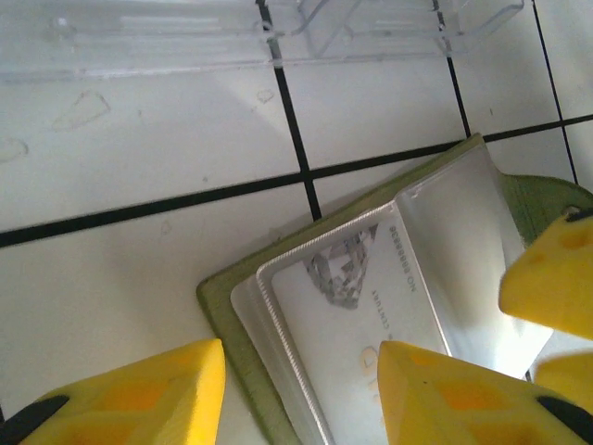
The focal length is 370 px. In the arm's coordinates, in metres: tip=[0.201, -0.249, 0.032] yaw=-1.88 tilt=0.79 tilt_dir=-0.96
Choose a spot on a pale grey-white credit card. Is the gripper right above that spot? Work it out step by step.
Pale grey-white credit card: pixel (357, 296)
Going straight down, the gripper lands at: (259, 343)
Error right in the image ≈ 0.032 m
Error up in the image ≈ 0.014 m
Image right, in the arm's axes = (cos(yaw), sin(yaw)) = (cos(-1.88), sin(-1.88)) = (-0.304, -0.953)
Image up, in the arm's axes = (-sin(yaw), cos(yaw)) = (0.953, -0.304)
Move = error right × image right + error up × image up = 0.032 × (-0.304, -0.953) + 0.014 × (0.953, -0.304) = (0.004, -0.035) m
Target = tip + move = (0.201, -0.249) + (0.004, -0.035) = (0.205, -0.284) m
Distance to move = √(0.004² + (-0.035)²) = 0.035 m
Lined up (within 0.02 m)? 0.035 ≥ 0.02, so no
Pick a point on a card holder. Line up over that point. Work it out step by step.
Card holder: pixel (410, 271)
Going straight down, the gripper lands at: (259, 343)
Error right in the image ≈ 0.058 m
Error up in the image ≈ 0.023 m
Image right, in the arm's axes = (cos(yaw), sin(yaw)) = (cos(-1.88), sin(-1.88)) = (-0.304, -0.953)
Image up, in the arm's axes = (-sin(yaw), cos(yaw)) = (0.953, -0.304)
Move = error right × image right + error up × image up = 0.058 × (-0.304, -0.953) + 0.023 × (0.953, -0.304) = (0.004, -0.062) m
Target = tip + move = (0.201, -0.249) + (0.004, -0.062) = (0.205, -0.311) m
Distance to move = √(0.004² + (-0.062)²) = 0.062 m
Lined up to begin with (within 0.02 m)? 0.062 ≥ 0.02, so no
